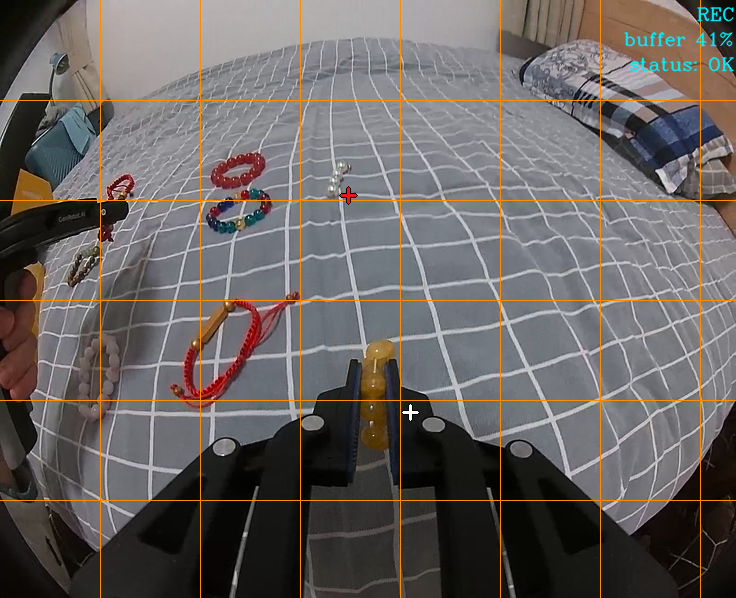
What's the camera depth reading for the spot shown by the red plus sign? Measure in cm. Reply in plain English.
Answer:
From where the picture was taken, the spot shown by the red plus sign is about 25cm away.
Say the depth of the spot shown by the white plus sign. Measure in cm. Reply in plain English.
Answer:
Seen from the camera, the spot shown by the white plus sign lies at a depth of 9cm.
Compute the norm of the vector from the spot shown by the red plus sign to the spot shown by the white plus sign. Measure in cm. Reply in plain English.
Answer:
The actual distance between the spot shown by the red plus sign and the spot shown by the white plus sign is close to 21cm.
